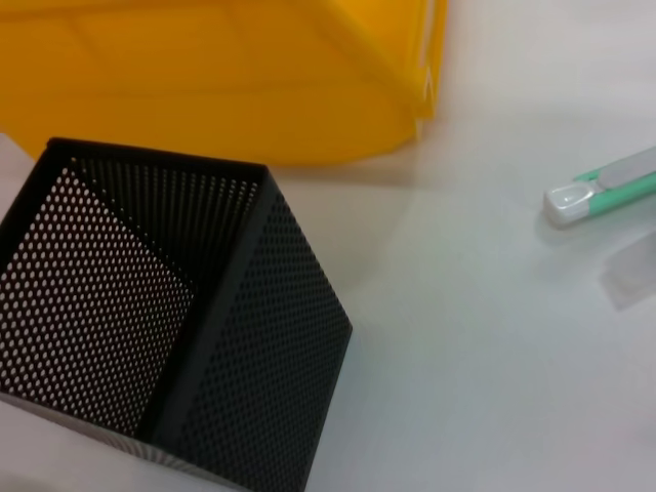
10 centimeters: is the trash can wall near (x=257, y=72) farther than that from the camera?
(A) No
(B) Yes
B
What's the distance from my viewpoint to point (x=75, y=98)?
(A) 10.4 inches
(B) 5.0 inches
A
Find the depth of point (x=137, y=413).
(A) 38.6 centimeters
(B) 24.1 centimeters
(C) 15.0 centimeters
B
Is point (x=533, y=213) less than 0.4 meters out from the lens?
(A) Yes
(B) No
A
